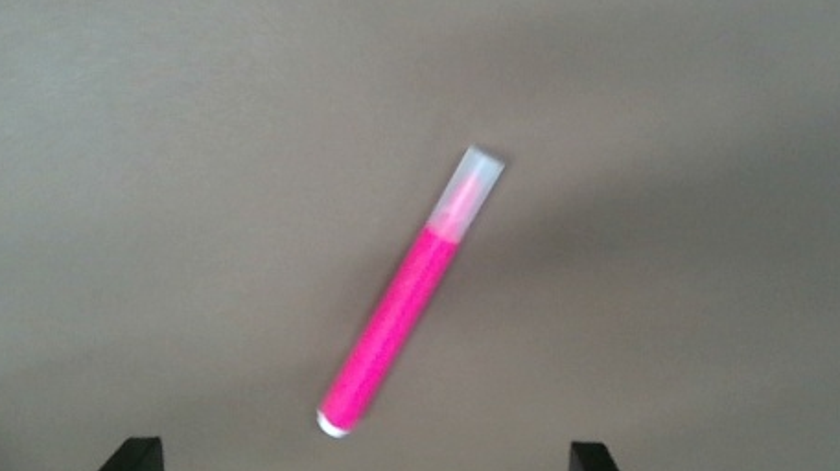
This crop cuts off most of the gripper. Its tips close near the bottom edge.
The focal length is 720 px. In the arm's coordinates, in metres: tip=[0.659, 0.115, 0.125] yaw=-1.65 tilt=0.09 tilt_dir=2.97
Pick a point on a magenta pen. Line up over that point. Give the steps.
Magenta pen: at (426, 262)
Going straight down, the gripper lands at: (393, 283)
Error right in the picture ≈ 0.013 m
Error up in the picture ≈ 0.009 m
Picture right, in the arm's axes = (cos(yaw), sin(yaw)) = (cos(-1.65), sin(-1.65)) = (-0.079, -0.997)
Picture up, in the arm's axes = (-sin(yaw), cos(yaw)) = (0.997, -0.079)
Move = error right · picture right + error up · picture up = 0.013 · (-0.079, -0.997) + 0.009 · (0.997, -0.079) = (0.008, -0.014) m
Goal = tip + move = (0.659, 0.115) + (0.008, -0.014) = (0.667, 0.101) m
Length of the move = √(0.008² + (-0.014)²) = 0.016 m
Already lined up (within 0.02 m)? 0.016 < 0.02, so yes
